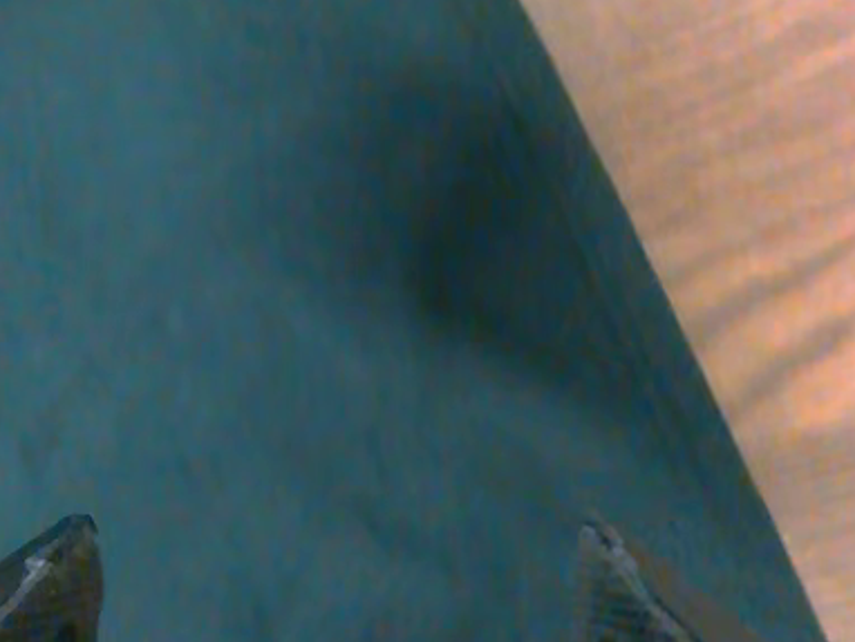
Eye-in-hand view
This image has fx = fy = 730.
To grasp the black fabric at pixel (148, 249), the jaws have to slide left.
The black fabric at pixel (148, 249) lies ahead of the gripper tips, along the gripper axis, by 165mm.
